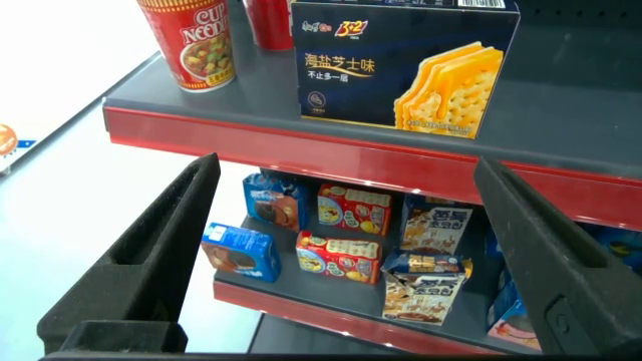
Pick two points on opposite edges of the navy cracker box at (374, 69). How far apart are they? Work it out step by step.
True size ~ 15.4 cm
Endpoints: (297, 69), (500, 69)
Size in the image = 500 - 297 = 203 px
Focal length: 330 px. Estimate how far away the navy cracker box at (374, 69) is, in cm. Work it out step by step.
Depth = focal length * true size / size in the image = 330 * 15.4 / 203 = 25.0 cm
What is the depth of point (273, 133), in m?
0.304
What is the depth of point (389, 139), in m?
0.283
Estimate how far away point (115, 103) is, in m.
0.337
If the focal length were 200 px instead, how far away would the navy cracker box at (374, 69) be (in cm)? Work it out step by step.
Depth = focal length * true size / size in the image = 200 * 15.4 / 203 = 15.2 cm
